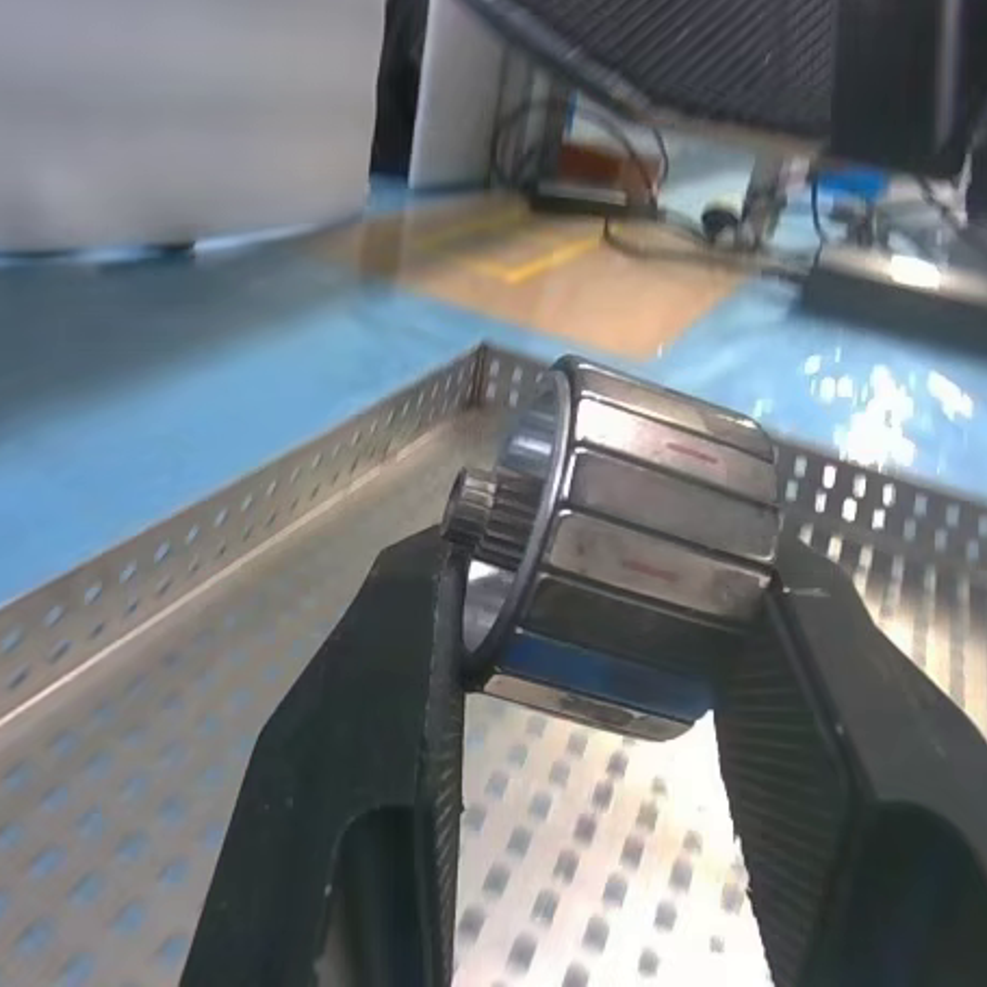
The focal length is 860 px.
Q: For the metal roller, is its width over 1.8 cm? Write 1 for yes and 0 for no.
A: 1
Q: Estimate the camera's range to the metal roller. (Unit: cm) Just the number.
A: 7.7
